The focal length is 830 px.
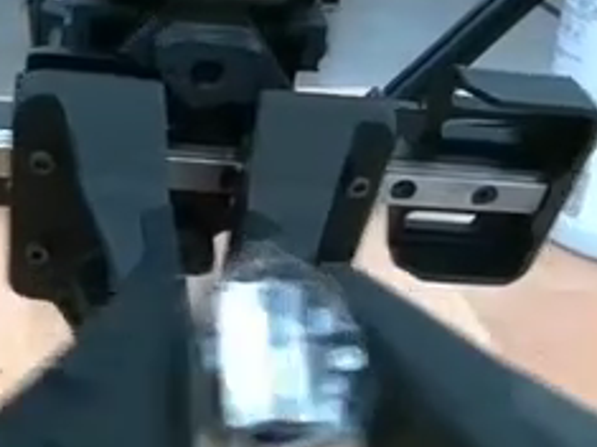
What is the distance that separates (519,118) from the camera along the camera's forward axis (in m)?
0.203

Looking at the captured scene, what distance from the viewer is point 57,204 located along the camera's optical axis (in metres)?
0.168

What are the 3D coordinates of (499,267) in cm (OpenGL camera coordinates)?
(4.9, -1.1, -21.9)

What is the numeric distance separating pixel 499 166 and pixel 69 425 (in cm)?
16.0

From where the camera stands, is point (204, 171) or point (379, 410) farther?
point (204, 171)

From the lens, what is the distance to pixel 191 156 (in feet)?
0.601

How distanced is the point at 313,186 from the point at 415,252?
0.193 ft

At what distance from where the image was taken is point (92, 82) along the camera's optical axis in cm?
15.9

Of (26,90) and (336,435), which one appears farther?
(26,90)

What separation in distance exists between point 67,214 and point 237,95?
0.152 feet

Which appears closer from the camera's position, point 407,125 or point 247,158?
point 247,158

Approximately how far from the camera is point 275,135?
0.165m

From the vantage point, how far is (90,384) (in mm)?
71

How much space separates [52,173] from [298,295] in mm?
85

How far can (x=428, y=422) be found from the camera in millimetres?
73

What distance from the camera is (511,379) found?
0.079 metres

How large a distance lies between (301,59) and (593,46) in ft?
1.048

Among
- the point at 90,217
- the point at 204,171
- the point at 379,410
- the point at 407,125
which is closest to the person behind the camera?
the point at 379,410

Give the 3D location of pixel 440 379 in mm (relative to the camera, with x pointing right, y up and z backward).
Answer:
(12, -14, -77)

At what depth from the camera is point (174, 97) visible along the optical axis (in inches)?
7.13

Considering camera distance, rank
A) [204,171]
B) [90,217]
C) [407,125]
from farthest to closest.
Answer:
[407,125] > [204,171] > [90,217]

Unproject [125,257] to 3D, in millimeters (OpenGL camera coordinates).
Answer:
(-31, -6, -145)

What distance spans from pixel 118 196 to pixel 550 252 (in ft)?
1.347
